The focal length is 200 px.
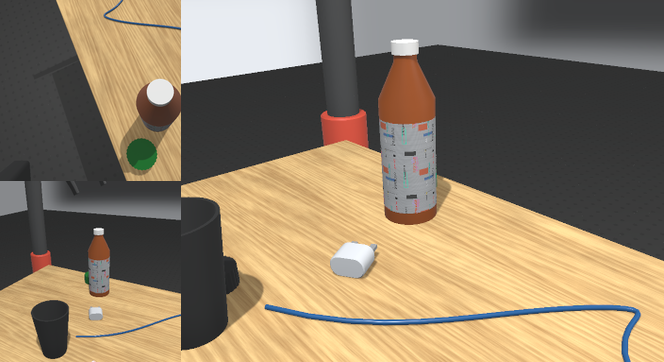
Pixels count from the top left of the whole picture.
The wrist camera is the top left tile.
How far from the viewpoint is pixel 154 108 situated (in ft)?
0.788

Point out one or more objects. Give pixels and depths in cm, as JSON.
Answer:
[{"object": "bottle", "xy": [158, 98], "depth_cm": 21.6}, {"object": "cap", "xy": [142, 154], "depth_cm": 37.1}]

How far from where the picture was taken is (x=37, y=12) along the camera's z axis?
1.412 meters

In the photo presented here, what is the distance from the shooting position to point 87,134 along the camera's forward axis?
1.088m

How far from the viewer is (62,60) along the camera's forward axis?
1.257 m

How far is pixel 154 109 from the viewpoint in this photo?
24.2cm

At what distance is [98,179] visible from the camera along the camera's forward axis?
1011mm
